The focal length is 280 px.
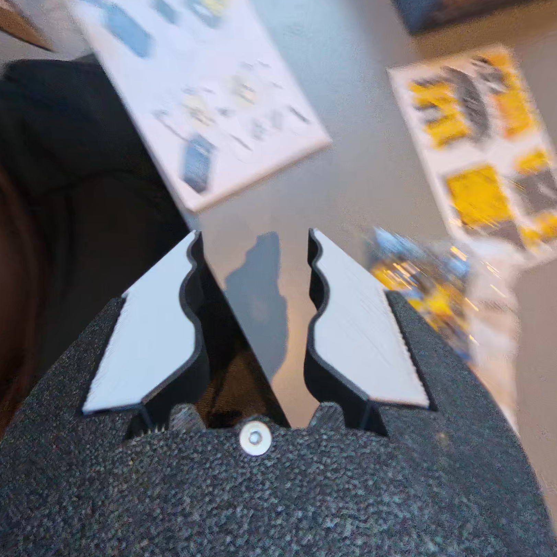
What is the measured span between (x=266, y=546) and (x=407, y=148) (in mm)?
270

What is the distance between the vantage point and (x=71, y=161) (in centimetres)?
27.2

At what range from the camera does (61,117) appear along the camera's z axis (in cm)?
27.4

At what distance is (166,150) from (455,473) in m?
0.224

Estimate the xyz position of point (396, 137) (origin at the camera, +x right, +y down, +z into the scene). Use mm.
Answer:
(99, -122, 236)

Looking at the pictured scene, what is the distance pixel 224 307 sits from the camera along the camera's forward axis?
0.304 m

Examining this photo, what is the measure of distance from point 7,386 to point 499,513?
12.44 inches

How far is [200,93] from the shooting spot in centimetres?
20.1

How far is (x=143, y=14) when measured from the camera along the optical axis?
193mm

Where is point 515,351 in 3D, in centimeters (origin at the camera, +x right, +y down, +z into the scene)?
(19.3, 5.8, 25.0)

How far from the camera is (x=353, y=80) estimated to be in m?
0.230

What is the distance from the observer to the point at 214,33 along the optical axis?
20.5 centimetres

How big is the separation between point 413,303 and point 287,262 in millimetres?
96

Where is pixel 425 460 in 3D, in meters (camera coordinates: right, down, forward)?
(0.027, 0.034, 0.057)

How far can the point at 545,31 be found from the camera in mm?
275

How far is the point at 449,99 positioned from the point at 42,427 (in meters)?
0.338

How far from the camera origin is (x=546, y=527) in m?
0.051

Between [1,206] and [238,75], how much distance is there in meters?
0.231
